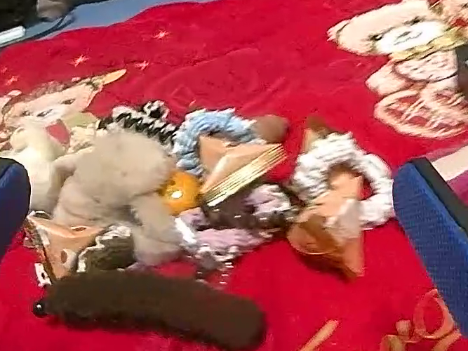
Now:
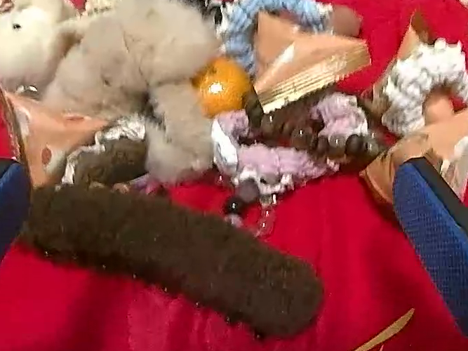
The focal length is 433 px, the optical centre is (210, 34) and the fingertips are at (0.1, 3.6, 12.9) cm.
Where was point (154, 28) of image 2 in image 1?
[124, 157]
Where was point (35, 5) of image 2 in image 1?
[30, 146]
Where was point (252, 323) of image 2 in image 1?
[221, 345]
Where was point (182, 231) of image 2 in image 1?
[165, 292]
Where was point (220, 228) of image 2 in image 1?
[192, 287]
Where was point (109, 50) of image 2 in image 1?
[95, 178]
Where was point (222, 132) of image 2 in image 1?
[184, 224]
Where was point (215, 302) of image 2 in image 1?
[193, 335]
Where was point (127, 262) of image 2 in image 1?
[129, 317]
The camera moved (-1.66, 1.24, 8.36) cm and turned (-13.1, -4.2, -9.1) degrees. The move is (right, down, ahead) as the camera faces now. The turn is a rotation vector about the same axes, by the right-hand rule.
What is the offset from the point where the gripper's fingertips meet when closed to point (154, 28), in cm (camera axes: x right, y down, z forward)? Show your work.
Same point in image 1: (124, 157)
Lens distortion: too large to triangulate
Depth by eye ~ 20.4 cm
Right of the camera = (x - centre x) * depth / focal length = (154 - 210) * 20.4 / 433 = -2.6 cm
Down from the camera = (y - centre y) * depth / focal length = (28 - 34) * 20.4 / 433 = -0.3 cm
From the fingertips = (right, down, depth) - fingertips = (-2.6, -0.3, 20.4) - (0.1, 3.6, 12.9) = (-2.7, -3.9, 7.5) cm
Is that point where the fingertips would close? no
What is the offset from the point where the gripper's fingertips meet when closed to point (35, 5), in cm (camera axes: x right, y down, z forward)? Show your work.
Same point in image 1: (30, 146)
Lens distortion: too large to triangulate
Depth by eye ~ 26.8 cm
Right of the camera ~ -11.5 cm
Down from the camera ~ -1.9 cm
From the fingertips = (right, down, depth) - fingertips = (-11.5, -1.9, 26.8) - (0.1, 3.6, 12.9) = (-11.6, -5.5, 13.9) cm
Is that point where the fingertips would close? no
